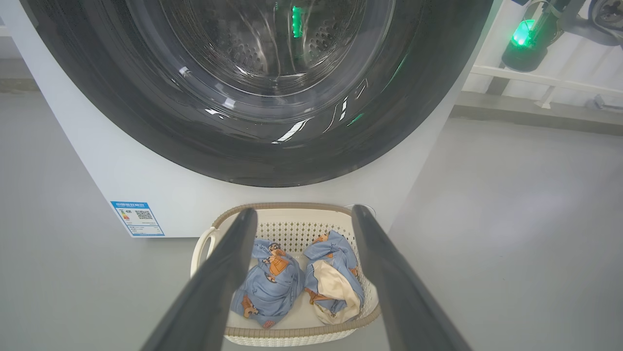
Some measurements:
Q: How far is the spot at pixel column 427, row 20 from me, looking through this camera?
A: Roughly 26.0 cm.
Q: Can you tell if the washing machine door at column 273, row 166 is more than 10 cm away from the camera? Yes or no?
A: yes
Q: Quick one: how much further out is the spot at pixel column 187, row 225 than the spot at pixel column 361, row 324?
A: My estimate is 16.8 cm.
